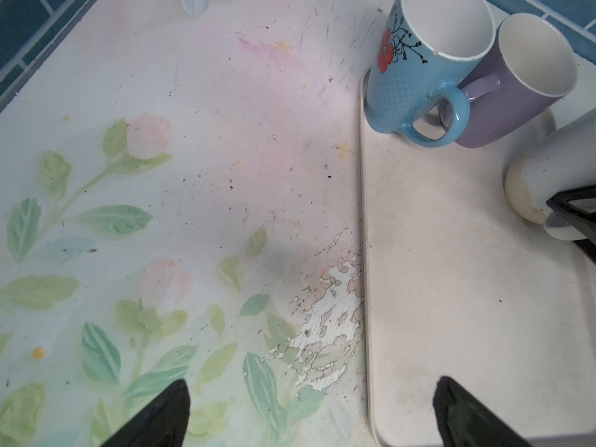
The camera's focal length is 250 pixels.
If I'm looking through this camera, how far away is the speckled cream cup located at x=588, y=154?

202 mm.

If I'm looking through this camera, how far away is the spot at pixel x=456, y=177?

283 mm.

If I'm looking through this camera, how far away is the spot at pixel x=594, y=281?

275 mm.

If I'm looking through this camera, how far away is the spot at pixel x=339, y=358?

217 mm.

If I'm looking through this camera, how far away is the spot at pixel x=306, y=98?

287 mm.

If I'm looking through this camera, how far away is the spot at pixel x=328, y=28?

319 mm.

